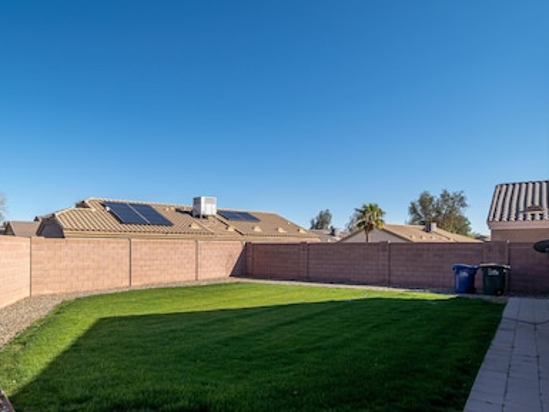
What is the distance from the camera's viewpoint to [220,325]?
8.03 m

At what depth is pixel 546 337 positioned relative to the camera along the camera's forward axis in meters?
7.39

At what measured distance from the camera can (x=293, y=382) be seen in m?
4.61

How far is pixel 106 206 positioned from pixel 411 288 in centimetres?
1836

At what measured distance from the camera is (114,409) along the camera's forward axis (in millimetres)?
3760

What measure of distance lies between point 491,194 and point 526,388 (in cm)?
2380

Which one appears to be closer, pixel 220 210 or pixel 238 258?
pixel 238 258

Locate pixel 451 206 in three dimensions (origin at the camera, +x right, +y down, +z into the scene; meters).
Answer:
(22.59, 0.32, 53.15)

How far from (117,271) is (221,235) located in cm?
1204

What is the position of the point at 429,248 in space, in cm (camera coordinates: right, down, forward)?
(618, 181, 1633)

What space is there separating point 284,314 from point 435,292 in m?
7.55

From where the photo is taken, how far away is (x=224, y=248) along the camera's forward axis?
2009 cm

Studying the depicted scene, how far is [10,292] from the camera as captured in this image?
10647 mm

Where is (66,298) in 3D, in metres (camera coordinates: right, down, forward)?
(-6.95, 3.11, 12.35)

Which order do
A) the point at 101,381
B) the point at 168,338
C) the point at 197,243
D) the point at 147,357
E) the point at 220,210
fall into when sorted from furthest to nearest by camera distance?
the point at 220,210 → the point at 197,243 → the point at 168,338 → the point at 147,357 → the point at 101,381

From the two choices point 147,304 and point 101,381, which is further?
point 147,304

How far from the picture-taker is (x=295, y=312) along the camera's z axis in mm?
9660

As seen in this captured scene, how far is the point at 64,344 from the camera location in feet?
21.0

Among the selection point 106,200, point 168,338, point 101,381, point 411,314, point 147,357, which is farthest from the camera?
point 106,200

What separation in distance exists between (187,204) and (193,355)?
25488 mm

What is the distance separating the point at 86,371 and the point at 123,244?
11496 millimetres

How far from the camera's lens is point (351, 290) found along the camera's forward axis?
48.8ft

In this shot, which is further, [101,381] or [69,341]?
[69,341]
